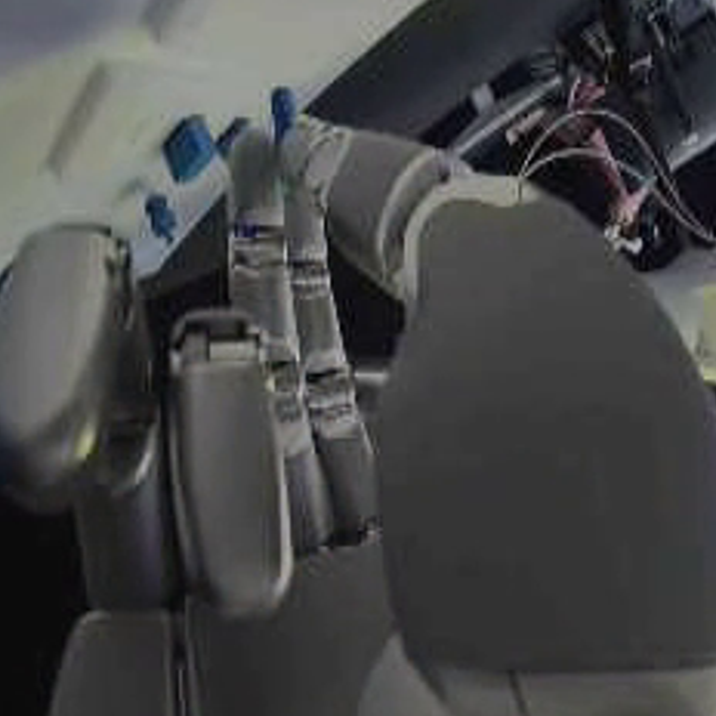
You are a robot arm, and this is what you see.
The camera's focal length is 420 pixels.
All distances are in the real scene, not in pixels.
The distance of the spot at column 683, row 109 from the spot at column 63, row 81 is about 59.5 in.
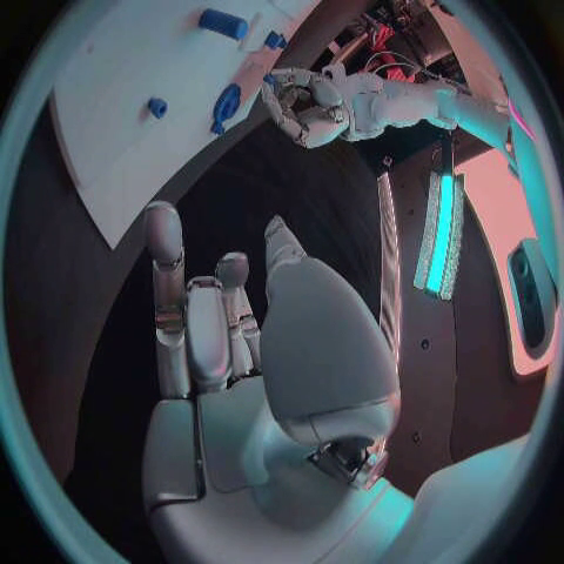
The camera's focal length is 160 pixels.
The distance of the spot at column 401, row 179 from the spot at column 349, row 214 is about 57.9 in.
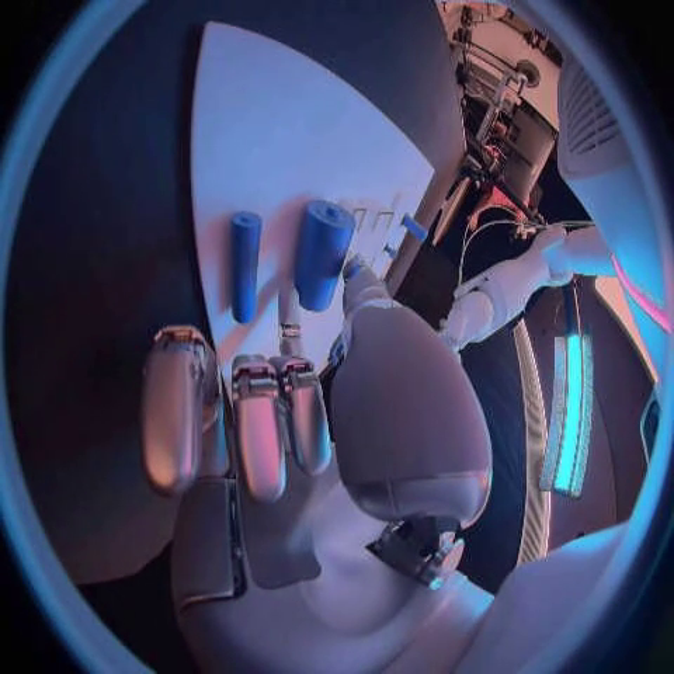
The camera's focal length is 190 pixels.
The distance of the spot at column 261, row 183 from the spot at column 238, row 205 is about 0.6 in.
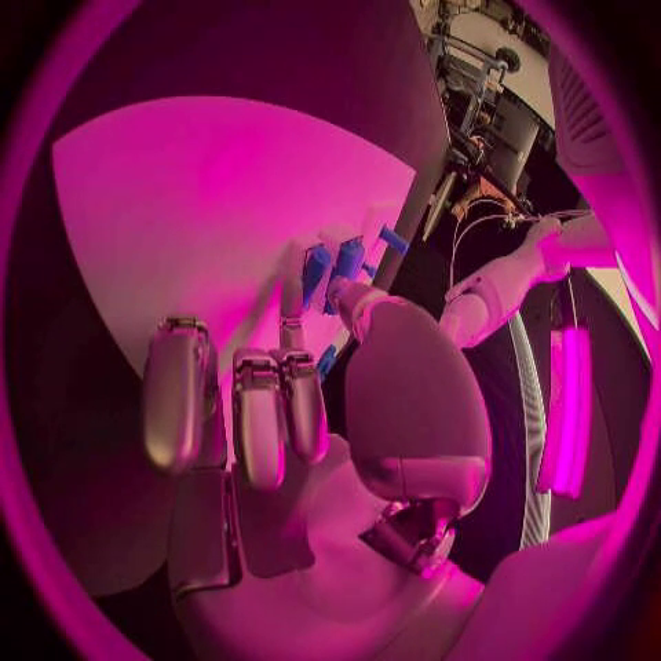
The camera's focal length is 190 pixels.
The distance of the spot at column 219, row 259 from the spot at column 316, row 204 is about 2.9 in.
